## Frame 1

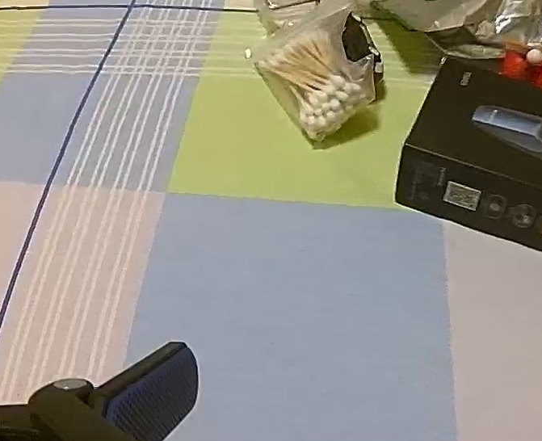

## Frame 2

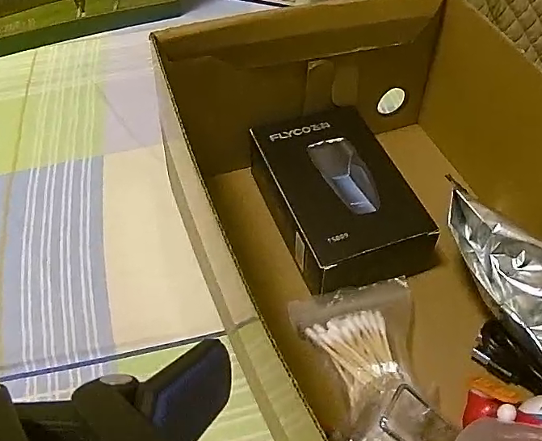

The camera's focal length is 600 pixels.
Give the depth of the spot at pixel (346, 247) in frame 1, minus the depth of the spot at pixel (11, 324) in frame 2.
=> -2.4 in
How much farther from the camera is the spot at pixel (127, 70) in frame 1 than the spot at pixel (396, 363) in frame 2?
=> 2.5 in
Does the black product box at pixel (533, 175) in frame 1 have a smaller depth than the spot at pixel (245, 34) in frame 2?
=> yes
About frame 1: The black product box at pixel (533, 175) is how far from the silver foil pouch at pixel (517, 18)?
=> approx. 6.3 in
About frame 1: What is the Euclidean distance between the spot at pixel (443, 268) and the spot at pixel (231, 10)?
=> approx. 9.8 in
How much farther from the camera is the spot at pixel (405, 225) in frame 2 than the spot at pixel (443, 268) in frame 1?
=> 2.5 in
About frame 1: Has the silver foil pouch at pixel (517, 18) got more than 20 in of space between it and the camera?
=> no
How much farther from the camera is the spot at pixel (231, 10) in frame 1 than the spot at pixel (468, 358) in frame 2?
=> 3.1 in
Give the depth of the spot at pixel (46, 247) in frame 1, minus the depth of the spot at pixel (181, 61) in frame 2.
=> -1.9 in
